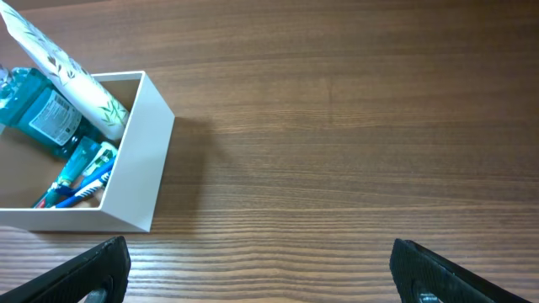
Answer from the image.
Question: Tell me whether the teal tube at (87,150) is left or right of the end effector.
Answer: left

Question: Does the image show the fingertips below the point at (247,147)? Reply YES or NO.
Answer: YES

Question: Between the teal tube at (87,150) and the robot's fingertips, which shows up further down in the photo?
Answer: the robot's fingertips

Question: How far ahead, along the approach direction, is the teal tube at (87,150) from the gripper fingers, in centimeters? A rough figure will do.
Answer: 26

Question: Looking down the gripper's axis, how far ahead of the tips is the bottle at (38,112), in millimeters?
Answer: 254

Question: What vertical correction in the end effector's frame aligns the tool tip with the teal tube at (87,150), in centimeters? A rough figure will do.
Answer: 8 down

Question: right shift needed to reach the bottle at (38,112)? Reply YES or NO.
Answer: NO

